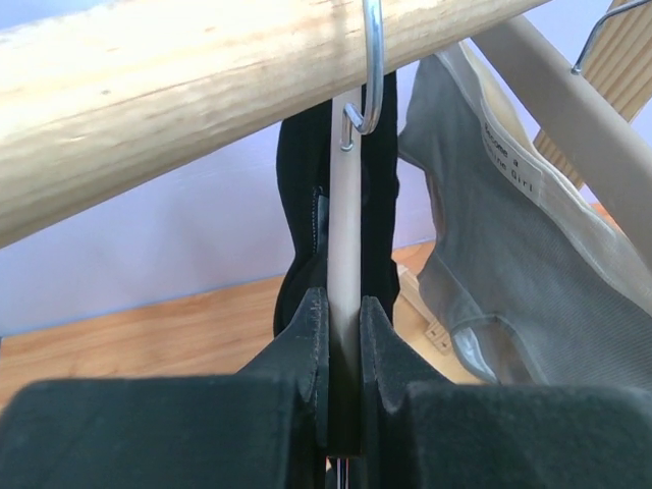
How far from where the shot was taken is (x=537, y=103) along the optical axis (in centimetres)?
19.4

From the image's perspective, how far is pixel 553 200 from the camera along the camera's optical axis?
0.687 feet

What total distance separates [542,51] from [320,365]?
0.584 feet

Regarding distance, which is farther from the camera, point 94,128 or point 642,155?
point 642,155

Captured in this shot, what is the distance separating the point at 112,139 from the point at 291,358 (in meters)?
0.052

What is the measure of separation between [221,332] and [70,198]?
613 millimetres

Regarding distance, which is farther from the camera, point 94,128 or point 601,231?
point 601,231

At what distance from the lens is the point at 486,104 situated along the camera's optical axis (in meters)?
0.223

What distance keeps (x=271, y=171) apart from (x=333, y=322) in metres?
0.437

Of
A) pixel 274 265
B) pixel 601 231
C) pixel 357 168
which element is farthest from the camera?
pixel 274 265

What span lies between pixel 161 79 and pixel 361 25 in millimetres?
41

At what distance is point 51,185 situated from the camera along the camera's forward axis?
0.063 metres

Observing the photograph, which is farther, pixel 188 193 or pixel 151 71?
pixel 188 193

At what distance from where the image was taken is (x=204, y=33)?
0.222ft

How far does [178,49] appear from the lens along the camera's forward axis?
0.218ft

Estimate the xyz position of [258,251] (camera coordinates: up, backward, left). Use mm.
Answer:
(-10, -649, 98)

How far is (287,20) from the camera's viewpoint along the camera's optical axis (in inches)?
2.92

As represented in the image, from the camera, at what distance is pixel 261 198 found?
565 millimetres

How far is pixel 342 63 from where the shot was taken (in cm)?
8.5

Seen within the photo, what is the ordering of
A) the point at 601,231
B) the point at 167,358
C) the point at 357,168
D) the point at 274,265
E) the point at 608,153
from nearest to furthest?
the point at 357,168
the point at 608,153
the point at 601,231
the point at 167,358
the point at 274,265

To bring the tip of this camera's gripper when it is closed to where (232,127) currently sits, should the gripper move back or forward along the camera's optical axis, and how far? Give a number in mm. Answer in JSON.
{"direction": "back", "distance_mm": 73}

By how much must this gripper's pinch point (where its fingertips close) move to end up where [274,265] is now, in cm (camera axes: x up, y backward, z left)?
(-1.2, -53.8, 8.7)

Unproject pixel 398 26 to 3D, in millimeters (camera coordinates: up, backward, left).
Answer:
(46, -93, -16)

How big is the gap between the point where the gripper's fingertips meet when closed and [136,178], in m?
0.091

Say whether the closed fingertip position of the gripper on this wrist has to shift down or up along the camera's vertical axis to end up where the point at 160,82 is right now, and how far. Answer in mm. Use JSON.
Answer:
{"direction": "up", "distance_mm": 44}

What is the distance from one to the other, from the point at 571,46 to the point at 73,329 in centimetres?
76.1

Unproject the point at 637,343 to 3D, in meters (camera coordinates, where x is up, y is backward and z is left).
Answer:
(-0.045, -0.187, -0.139)
